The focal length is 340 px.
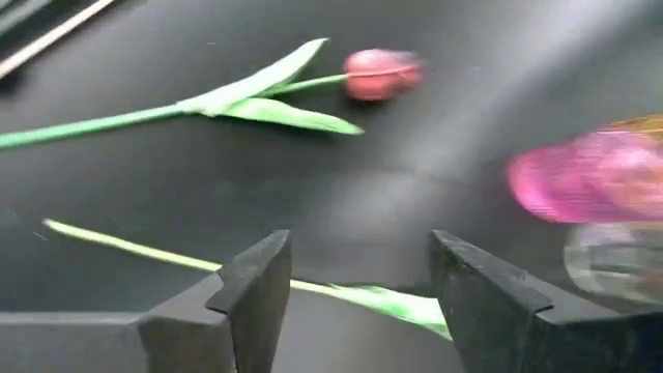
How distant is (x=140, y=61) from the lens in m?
0.23

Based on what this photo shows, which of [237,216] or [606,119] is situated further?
[606,119]

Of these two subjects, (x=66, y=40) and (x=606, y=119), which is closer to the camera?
(x=66, y=40)

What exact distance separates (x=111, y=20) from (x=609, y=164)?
0.34 meters

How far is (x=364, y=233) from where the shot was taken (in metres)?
0.24

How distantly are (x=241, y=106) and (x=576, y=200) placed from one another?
23.1 centimetres

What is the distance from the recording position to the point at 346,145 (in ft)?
0.80

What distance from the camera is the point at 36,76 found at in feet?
0.74

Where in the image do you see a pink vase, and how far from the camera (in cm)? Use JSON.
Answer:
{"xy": [591, 177], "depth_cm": 20.1}

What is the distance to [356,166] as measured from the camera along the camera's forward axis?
0.801ft

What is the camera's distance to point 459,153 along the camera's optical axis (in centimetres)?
25.4

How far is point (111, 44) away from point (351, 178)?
0.19 meters

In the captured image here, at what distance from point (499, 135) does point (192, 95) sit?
23.1 cm

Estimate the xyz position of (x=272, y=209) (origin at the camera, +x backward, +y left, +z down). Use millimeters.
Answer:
(-234, 42, 14)

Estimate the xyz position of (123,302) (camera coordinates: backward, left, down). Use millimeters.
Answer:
(-218, 138, 74)

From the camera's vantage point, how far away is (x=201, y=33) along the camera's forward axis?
0.24m

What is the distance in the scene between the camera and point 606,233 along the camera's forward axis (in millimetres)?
252
